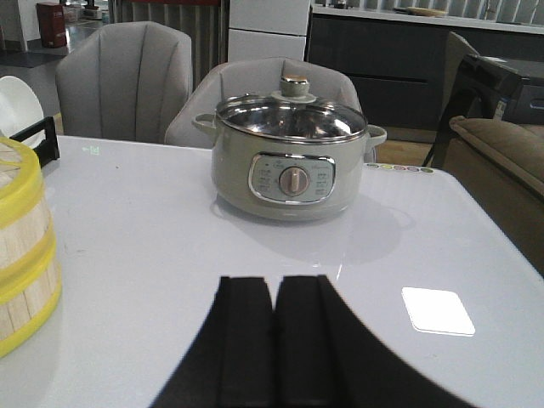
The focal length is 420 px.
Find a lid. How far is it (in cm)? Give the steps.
Pixel: (318, 121)
Edge pixels: (218, 118), (366, 121)
Apparent size = √((366 - 218)² + (121 - 118)²) = 148 px
Physical size ≈ 22.9 cm
Distance from the camera = focal length × physical size / apparent size = 420 × 22.9 / 148 = 65.0 cm
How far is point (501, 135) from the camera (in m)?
1.419
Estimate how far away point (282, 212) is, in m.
0.598
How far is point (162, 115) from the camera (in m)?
1.442
